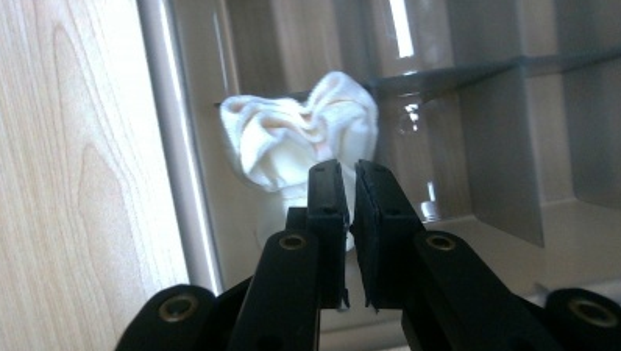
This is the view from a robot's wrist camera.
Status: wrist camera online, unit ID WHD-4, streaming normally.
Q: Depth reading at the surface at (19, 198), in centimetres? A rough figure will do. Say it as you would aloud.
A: seventeen centimetres
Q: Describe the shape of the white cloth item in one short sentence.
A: It is crumpled into an irregular, folded bundle.
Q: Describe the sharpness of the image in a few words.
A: Slightly soft and grainy.
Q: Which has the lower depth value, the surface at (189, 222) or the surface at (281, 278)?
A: the surface at (281, 278)
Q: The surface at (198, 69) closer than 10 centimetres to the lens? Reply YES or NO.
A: NO
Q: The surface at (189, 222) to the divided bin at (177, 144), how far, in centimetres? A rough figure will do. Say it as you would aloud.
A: four centimetres
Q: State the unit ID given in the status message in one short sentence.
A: The unit ID is WHD-4.
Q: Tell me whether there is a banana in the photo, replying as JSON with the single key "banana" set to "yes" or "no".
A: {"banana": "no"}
